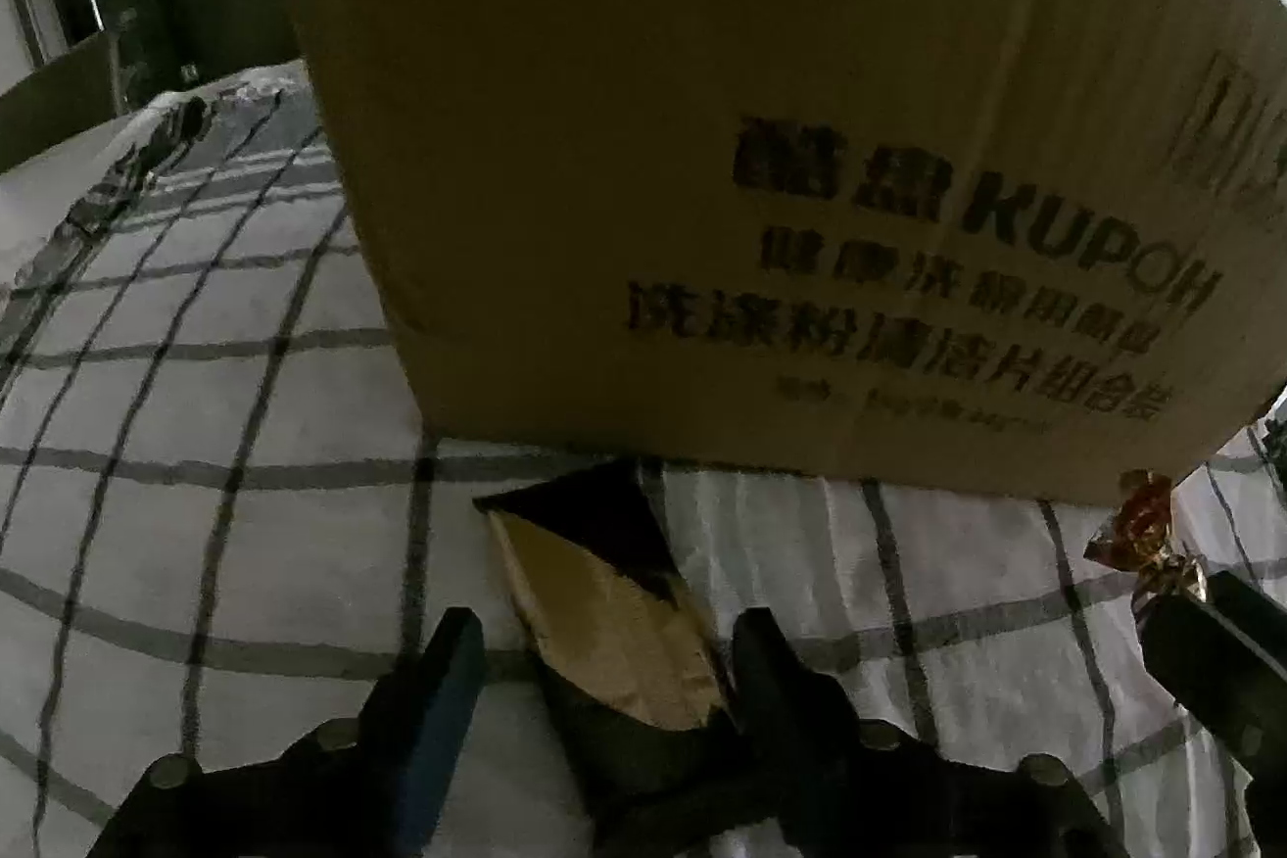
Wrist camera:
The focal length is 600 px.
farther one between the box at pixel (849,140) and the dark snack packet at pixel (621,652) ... The dark snack packet.
